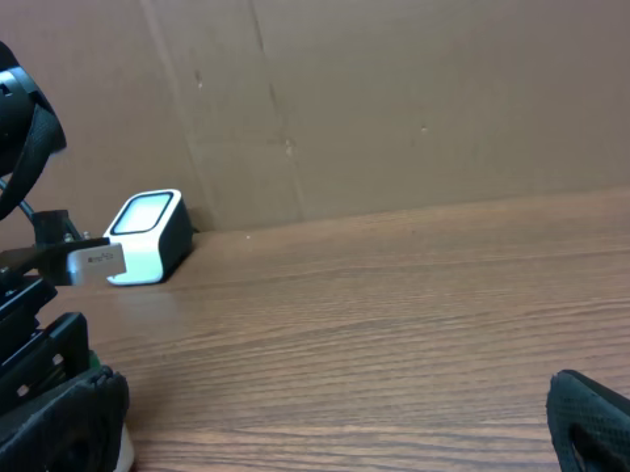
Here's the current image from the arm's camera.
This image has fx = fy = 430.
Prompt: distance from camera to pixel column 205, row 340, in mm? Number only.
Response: 438

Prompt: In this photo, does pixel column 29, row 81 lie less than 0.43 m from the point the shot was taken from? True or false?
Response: True.

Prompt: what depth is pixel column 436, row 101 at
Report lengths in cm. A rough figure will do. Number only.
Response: 55

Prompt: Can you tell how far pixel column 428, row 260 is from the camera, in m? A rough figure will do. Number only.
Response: 0.48

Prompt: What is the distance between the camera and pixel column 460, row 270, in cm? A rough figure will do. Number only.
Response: 45

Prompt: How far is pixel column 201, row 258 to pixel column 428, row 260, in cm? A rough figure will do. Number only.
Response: 32

